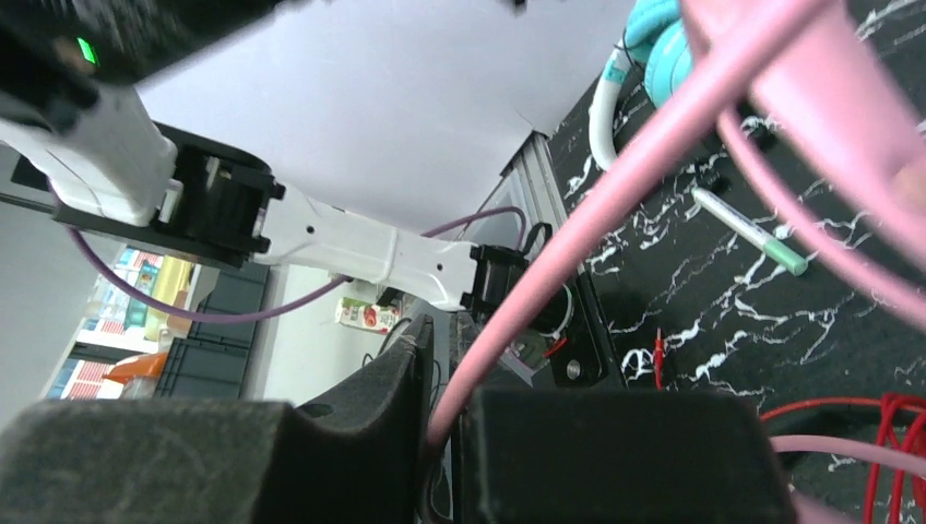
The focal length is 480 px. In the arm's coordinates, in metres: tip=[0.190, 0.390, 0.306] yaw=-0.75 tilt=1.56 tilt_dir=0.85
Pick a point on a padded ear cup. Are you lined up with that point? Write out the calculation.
Padded ear cup: pixel (669, 57)
Spot straight below the gripper: (889, 452)
Error right in the picture ≈ 0.030 m (measured in the arm's xy plane; from this camera angle, the point appears left of the landing spot)
Error up in the picture ≈ 0.304 m
Picture right, in the arm's axes = (cos(yaw), sin(yaw)) = (cos(-0.75), sin(-0.75)) = (0.732, -0.682)
Picture up, in the arm's axes = (-sin(yaw), cos(yaw)) = (0.682, 0.732)
Move = error right · picture right + error up · picture up = 0.030 · (0.732, -0.682) + 0.304 · (0.682, 0.732) = (0.229, 0.202) m
Target = tip + move = (0.190, 0.390) + (0.229, 0.202) = (0.419, 0.592) m
Length of the move = √(0.229² + 0.202²) = 0.305 m
Lined up (within 0.02 m)? 0.305 ≥ 0.02, so no
